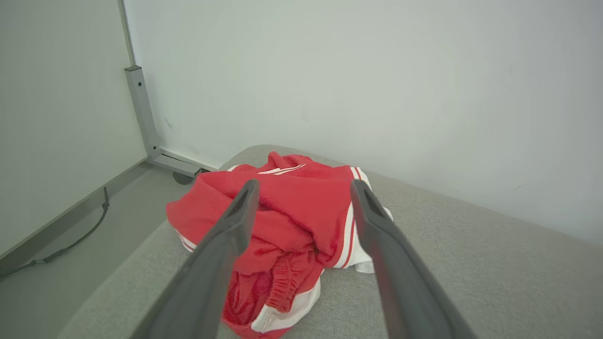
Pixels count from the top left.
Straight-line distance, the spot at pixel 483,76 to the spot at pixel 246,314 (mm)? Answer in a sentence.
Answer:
The spot at pixel 483,76 and the spot at pixel 246,314 are 549 mm apart.
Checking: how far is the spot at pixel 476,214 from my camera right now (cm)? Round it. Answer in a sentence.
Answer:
The spot at pixel 476,214 sits 37 cm from the camera.
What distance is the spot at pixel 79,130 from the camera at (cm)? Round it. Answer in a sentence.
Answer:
Measured from the camera, the spot at pixel 79,130 is 55 cm away.
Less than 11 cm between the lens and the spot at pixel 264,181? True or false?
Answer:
False.
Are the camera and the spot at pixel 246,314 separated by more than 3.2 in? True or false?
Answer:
True.
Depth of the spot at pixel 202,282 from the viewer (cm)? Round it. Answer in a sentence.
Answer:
Relative to the camera, the spot at pixel 202,282 sits at a depth of 6 cm.
